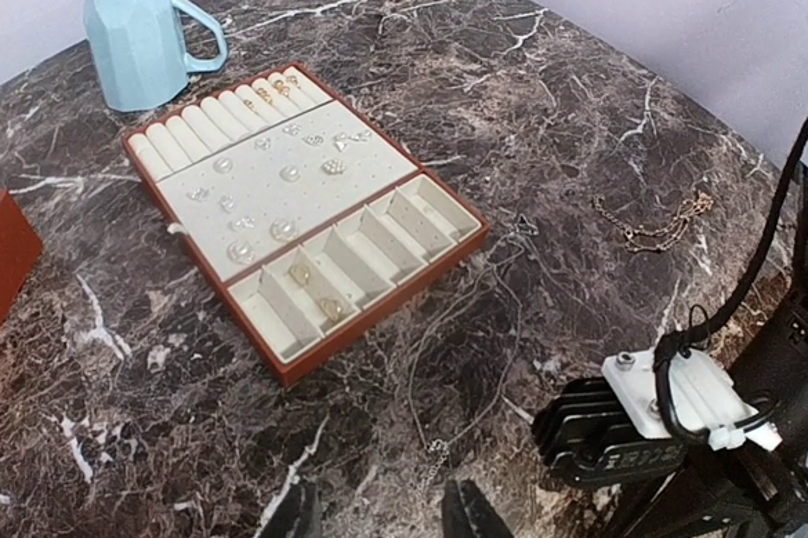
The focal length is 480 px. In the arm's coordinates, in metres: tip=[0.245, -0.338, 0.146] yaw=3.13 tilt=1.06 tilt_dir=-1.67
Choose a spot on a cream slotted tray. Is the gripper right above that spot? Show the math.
Cream slotted tray: at (315, 225)
Spot straight below the gripper: (343, 530)
Offset right in the image ≈ -0.020 m
Offset up in the image ≈ 0.163 m
Image right, in the arm's axes = (cos(yaw), sin(yaw)) = (cos(3.13), sin(3.13)) = (-1.000, 0.012)
Image up, in the arm's axes = (-sin(yaw), cos(yaw)) = (-0.012, -1.000)
Move = offset right × image right + offset up × image up = -0.020 × (-1.000, 0.012) + 0.163 × (-0.012, -1.000) = (0.018, -0.163) m
Goal = tip + move = (0.245, -0.338) + (0.018, -0.163) = (0.263, -0.501) m
Distance to move = √(0.018² + (-0.163)²) = 0.164 m
Lined up (within 0.02 m)? 0.164 ≥ 0.02, so no
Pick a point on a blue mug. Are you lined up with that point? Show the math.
Blue mug: at (142, 62)
Spot straight below the gripper: (343, 530)
Offset right in the image ≈ -0.167 m
Offset up in the image ≈ 0.296 m
Image right, in the arm's axes = (cos(yaw), sin(yaw)) = (cos(3.13), sin(3.13)) = (-1.000, 0.012)
Image up, in the arm's axes = (-sin(yaw), cos(yaw)) = (-0.012, -1.000)
Move = offset right × image right + offset up × image up = -0.167 × (-1.000, 0.012) + 0.296 × (-0.012, -1.000) = (0.163, -0.298) m
Goal = tip + move = (0.245, -0.338) + (0.163, -0.298) = (0.408, -0.636) m
Distance to move = √(0.163² + (-0.298)²) = 0.340 m
Lined up (within 0.02 m)? 0.340 ≥ 0.02, so no
